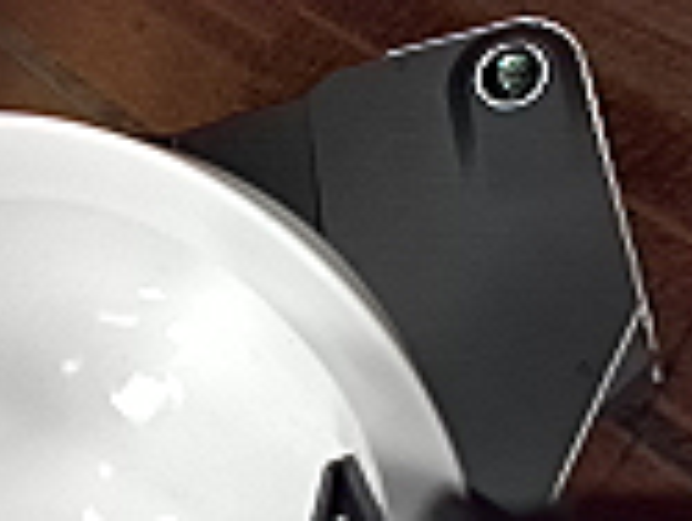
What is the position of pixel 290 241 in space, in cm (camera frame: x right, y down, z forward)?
(-1.3, -0.5, 11.6)

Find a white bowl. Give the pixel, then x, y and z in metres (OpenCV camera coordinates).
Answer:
[107,346], at (-0.071, 0.026, 0.145)

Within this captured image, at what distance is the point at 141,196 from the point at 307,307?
5.0 centimetres

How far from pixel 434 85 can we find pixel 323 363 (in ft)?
1.157

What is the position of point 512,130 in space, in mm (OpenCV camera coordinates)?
(128, -101, 398)

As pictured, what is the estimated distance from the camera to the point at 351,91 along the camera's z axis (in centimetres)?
45.1

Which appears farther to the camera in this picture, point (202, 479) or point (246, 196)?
point (202, 479)

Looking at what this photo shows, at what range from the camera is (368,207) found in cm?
43.8

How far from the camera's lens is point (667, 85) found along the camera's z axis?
609mm

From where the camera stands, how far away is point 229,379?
0.143 metres

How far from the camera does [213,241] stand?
124 mm

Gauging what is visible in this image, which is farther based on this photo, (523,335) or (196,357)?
(523,335)

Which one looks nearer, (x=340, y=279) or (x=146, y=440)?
(x=340, y=279)

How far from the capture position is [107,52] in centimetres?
83.7

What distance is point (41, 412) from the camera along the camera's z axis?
0.148 meters

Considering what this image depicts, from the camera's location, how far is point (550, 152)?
0.389 m

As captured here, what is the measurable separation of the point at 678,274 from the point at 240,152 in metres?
0.509

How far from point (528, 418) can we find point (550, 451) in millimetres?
25
